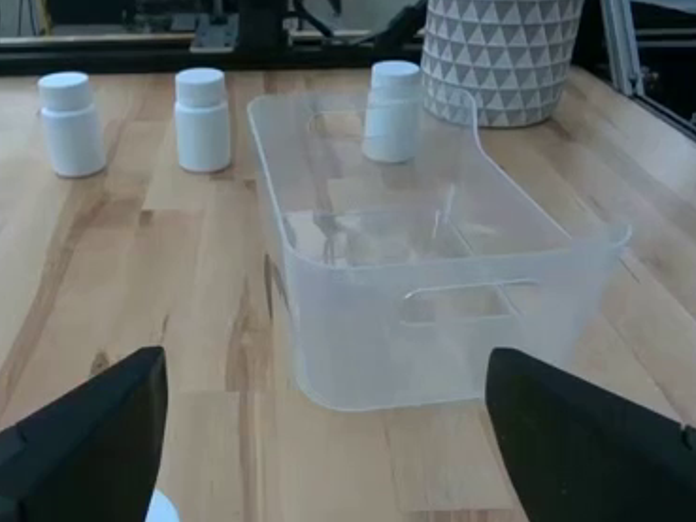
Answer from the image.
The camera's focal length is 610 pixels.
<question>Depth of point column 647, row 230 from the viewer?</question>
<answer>473 mm.</answer>
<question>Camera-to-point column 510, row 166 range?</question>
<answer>559 mm.</answer>
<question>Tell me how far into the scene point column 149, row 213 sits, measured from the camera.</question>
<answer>435 mm.</answer>
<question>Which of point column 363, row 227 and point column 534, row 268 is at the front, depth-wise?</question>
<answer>Point column 534, row 268.</answer>
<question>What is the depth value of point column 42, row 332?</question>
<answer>317 mm.</answer>
